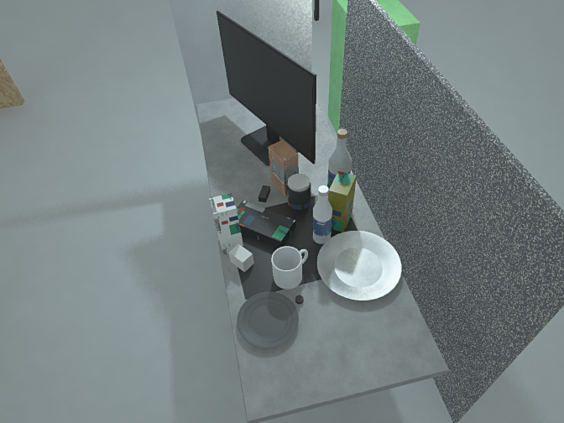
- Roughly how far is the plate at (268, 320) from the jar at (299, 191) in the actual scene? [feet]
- About 1.5 ft.
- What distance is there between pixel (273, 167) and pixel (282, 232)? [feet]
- About 0.9 ft.
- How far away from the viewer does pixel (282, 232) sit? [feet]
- About 4.6 ft.
